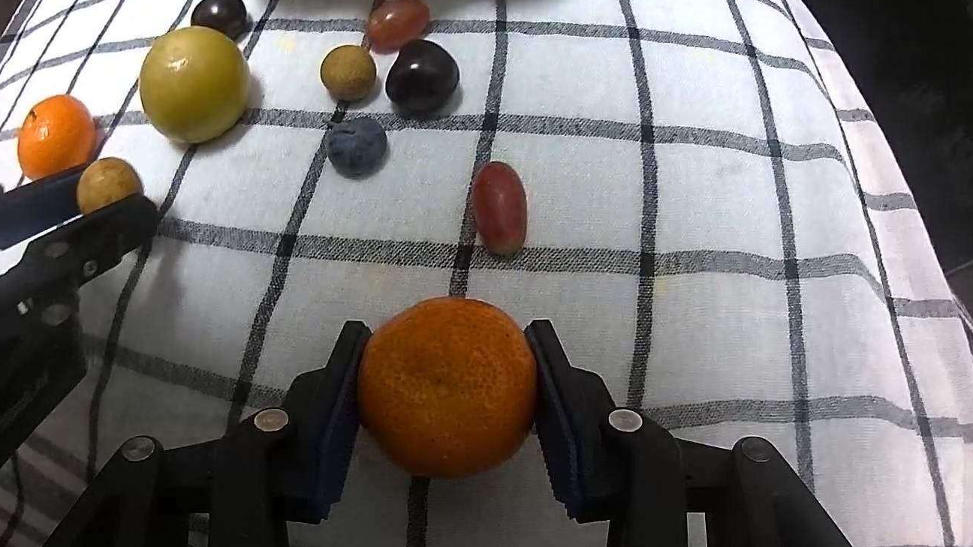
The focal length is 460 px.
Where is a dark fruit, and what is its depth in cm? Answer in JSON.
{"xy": [422, 79], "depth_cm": 16.3}
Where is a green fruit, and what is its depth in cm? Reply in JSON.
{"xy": [192, 73], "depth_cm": 14.8}
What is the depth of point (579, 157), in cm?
16.6
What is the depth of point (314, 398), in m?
0.082
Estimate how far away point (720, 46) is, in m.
0.184
